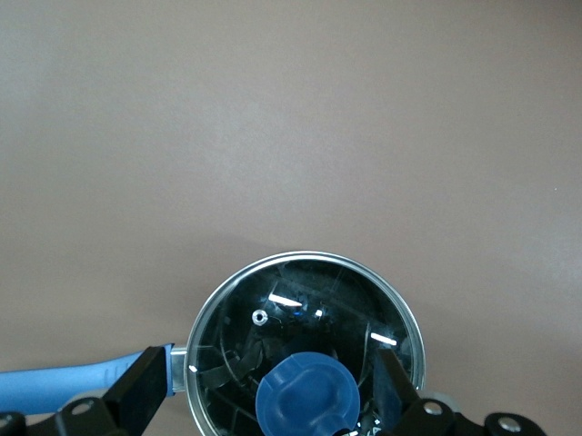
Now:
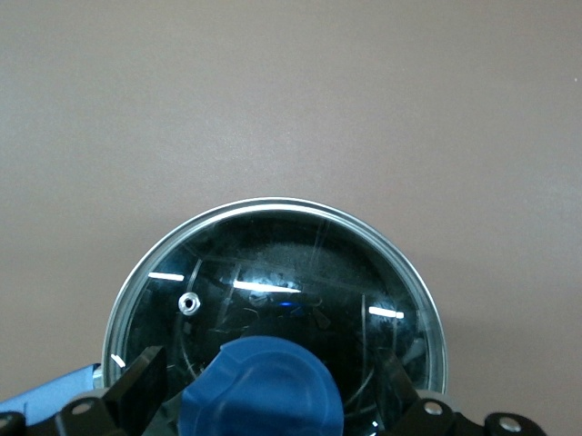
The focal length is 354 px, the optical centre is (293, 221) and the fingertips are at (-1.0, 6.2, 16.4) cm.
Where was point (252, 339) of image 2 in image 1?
[309, 353]
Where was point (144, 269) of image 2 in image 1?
[227, 286]
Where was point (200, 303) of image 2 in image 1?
[267, 318]
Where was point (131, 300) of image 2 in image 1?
[214, 304]
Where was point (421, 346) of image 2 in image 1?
[406, 360]
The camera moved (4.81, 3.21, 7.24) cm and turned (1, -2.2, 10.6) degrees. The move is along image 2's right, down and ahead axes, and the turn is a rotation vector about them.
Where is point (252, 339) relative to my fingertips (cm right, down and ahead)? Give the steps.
In image 1: (309, 353)
Lens distortion: small
Without the rotation = (309, 353) rotated by (-1, 2.2, -10.6) degrees = (348, 354)
Disparity in x = 348 - 252 = 96 px
Pixels from centre = 348 - 293 = 55 px
Depth = (focal length × move right - pixels from centre × move ahead) / disparity = (354 × 4.81 - 55 × 7.24) / 96 = (1702.74 - 398.2) / 96 = 1304.54 / 96 = 13.6 cm
Right of the camera = (x - centre x) × depth / focal length = (252 - 293) × 13.6 / 354 = -1.6 cm
Down from the camera = (y - centre y) × depth / focal length = (339 - 221) × 13.6 / 354 = 4.5 cm
Offset = (right, down, depth) - fingertips = (-1.6, 4.5, 13.6) - (-1.0, 6.2, 16.4) = (-0.6, -1.7, -2.8) cm
Would the fingertips close on that exact spot? no
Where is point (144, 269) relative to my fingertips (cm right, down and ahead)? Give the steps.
In image 1: (227, 286)
Lens distortion: small
Without the rotation = (227, 286) rotated by (-1, 2.2, -10.6) degrees = (254, 302)
Disparity in x = 254 - 144 = 110 px
Pixels from centre = 254 - 293 = -39 px
Depth = (focal length × move right - pixels from centre × move ahead) / disparity = (354 × 4.81 - (-39) × 7.24) / 110 = (1702.74 - (-282.36)) / 110 = 1985.1 / 110 = 18.0 cm
Right of the camera = (x - centre x) × depth / focal length = (144 - 293) × 18.0 / 354 = -7.6 cm
Down from the camera = (y - centre y) × depth / focal length = (269 - 221) × 18.0 / 354 = 2.4 cm
Offset = (right, down, depth) - fingertips = (-7.6, 2.4, 18.0) - (-1.0, 6.2, 16.4) = (-6.6, -3.8, 1.6) cm
Would the fingertips close on that exact spot? no
